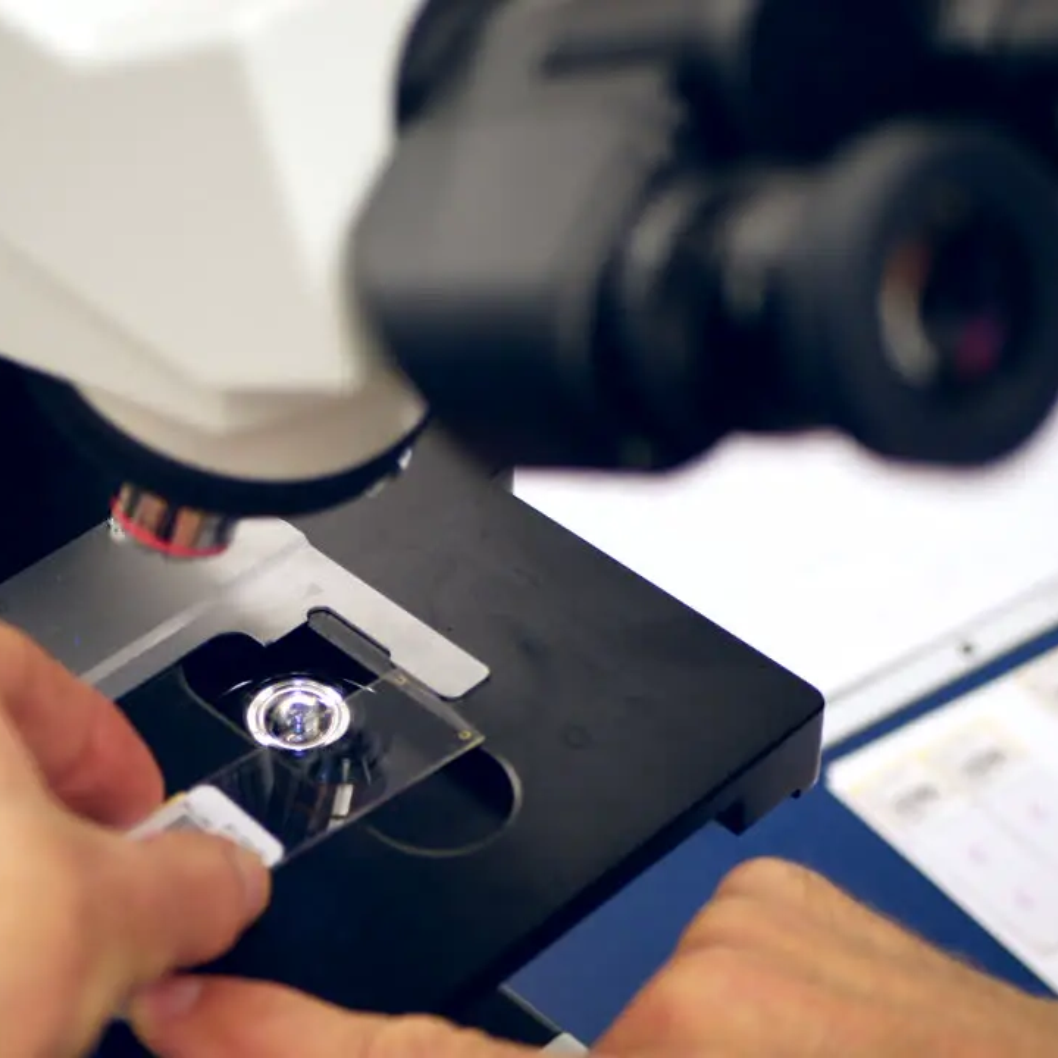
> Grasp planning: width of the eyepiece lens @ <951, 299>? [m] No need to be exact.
About 0.02 meters
